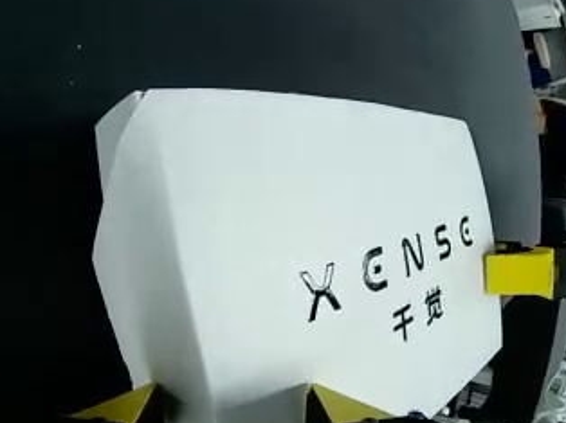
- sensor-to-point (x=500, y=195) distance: 14.5 in.
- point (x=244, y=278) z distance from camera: 3.8 in.
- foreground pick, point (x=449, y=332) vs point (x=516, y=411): Point (x=449, y=332).
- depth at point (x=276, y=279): 4.1 in.
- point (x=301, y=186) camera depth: 4.5 in.
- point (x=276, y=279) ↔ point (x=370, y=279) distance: 1.7 in.
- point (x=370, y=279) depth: 5.1 in.
